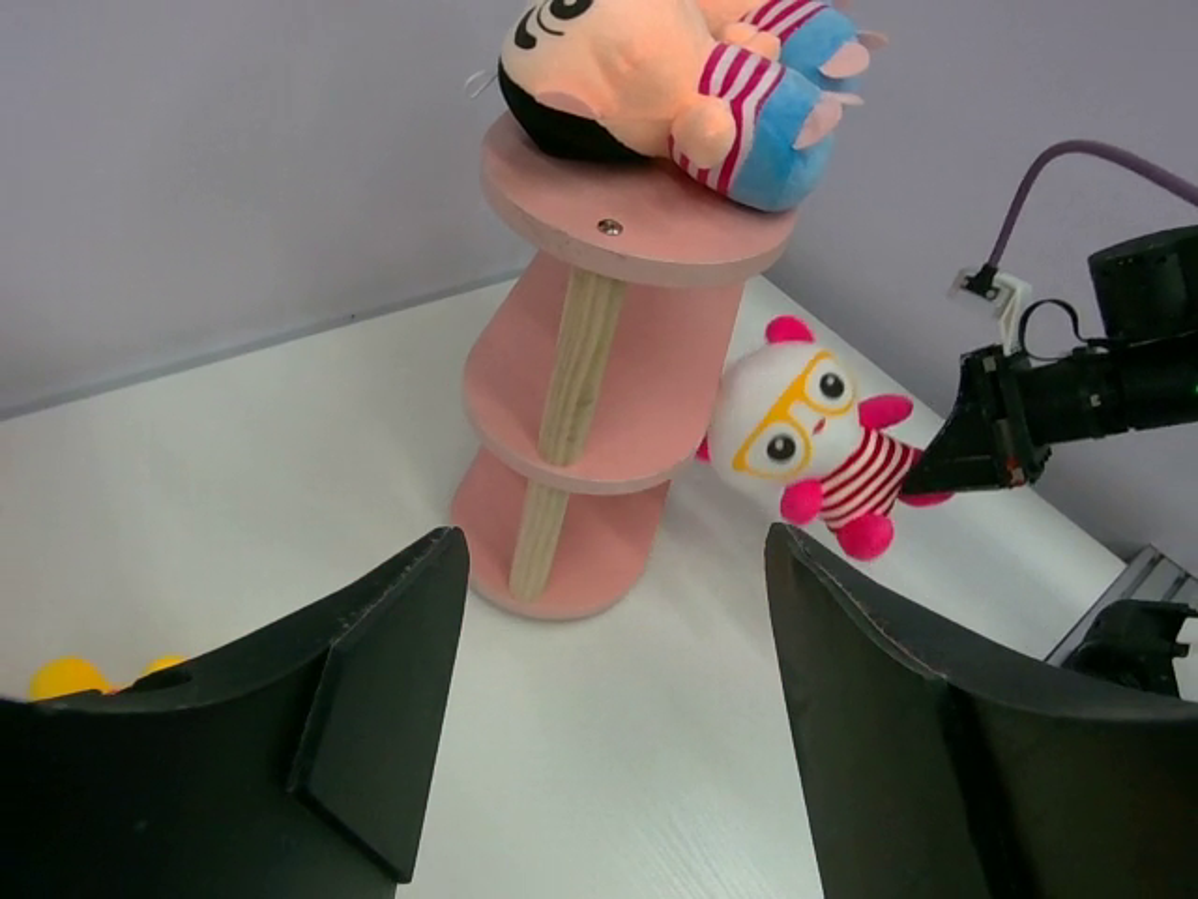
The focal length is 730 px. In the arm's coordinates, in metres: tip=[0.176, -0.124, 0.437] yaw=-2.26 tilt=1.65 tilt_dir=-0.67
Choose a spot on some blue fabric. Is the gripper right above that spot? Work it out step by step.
Blue fabric: at (775, 178)
Going straight down, the gripper lands: below the picture
Offset right in the picture ≈ 0.086 m
Offset up in the picture ≈ 0.265 m
Picture right, in the arm's axes = (cos(yaw), sin(yaw)) = (cos(-2.26), sin(-2.26)) = (-0.636, -0.772)
Picture up, in the arm's axes = (-sin(yaw), cos(yaw)) = (0.772, -0.636)
Move = offset right × picture right + offset up × picture up = 0.086 × (-0.636, -0.772) + 0.265 × (0.772, -0.636) = (0.150, -0.235) m
Goal = tip + move = (0.176, -0.124) + (0.150, -0.235) = (0.326, -0.359) m
Length of the move = √(0.150² + (-0.235)²) = 0.279 m
Lined up (within 0.02 m)? 0.279 ≥ 0.02, so no
